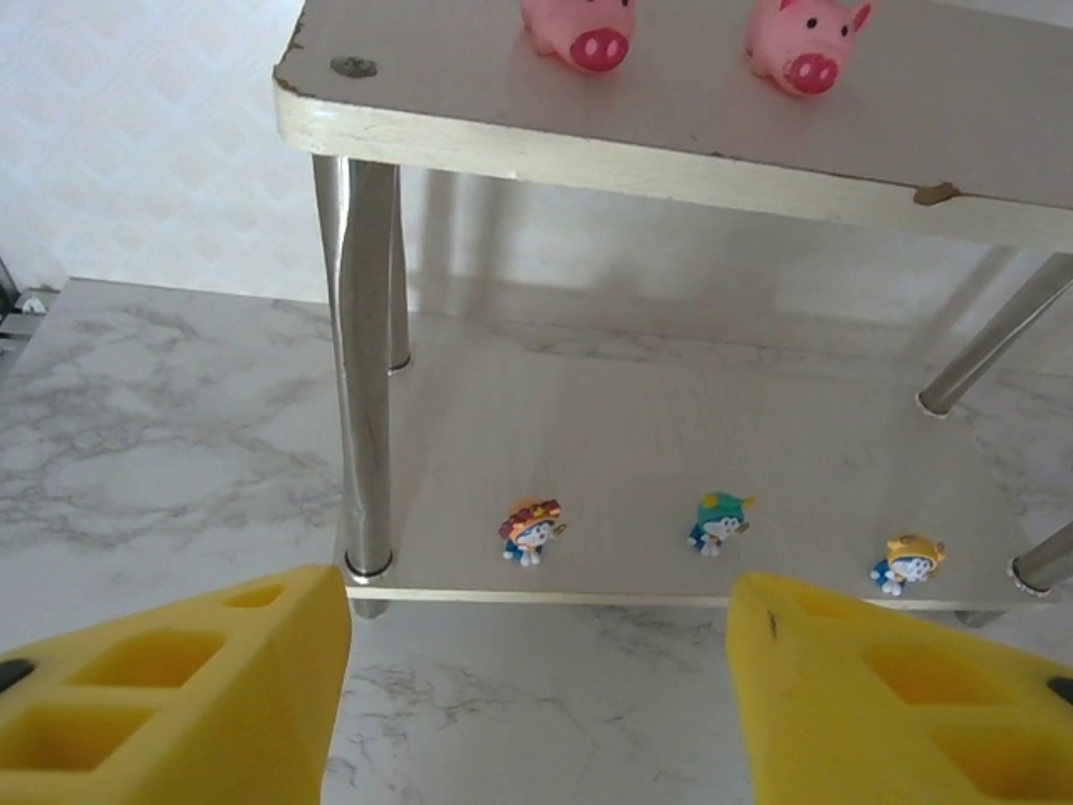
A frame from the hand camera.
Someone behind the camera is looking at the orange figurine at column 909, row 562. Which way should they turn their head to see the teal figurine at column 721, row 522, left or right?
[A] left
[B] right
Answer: A
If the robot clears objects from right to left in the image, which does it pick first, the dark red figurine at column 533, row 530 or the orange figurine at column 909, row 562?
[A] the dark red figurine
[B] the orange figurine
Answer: B
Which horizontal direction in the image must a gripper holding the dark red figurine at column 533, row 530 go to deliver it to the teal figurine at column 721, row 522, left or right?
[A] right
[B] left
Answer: A
